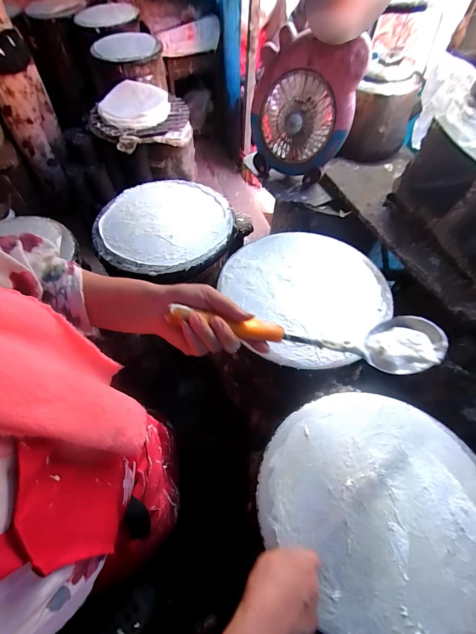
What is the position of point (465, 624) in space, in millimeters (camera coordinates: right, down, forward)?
(299, 411, 354)

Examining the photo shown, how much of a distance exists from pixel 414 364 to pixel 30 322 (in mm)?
450

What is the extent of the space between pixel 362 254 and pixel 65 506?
76.6 centimetres

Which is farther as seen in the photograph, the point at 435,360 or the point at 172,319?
the point at 435,360

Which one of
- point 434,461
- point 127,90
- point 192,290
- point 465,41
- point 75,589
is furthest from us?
point 127,90

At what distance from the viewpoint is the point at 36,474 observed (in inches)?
7.47

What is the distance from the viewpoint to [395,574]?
0.38m

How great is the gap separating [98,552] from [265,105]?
3.273ft

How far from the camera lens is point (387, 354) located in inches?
16.95

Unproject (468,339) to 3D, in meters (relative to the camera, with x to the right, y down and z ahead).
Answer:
(0.496, 0.065, 0.693)

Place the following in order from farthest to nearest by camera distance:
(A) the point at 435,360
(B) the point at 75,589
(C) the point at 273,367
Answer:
(C) the point at 273,367
(A) the point at 435,360
(B) the point at 75,589

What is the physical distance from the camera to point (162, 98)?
167.5cm

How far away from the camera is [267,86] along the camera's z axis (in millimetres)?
836

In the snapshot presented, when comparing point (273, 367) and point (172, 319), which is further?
point (273, 367)

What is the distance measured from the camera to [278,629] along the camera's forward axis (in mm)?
254

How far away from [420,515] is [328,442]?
6.22 inches

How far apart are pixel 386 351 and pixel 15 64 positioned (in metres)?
2.27

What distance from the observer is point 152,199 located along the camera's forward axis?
0.89 m

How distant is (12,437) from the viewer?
181mm

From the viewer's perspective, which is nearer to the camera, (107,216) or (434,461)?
(434,461)

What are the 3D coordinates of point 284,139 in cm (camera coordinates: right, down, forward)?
(11.4, -45.7, 89.9)

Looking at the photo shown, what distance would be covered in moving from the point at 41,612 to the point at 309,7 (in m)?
1.77

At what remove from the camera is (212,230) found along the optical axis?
80.5 cm
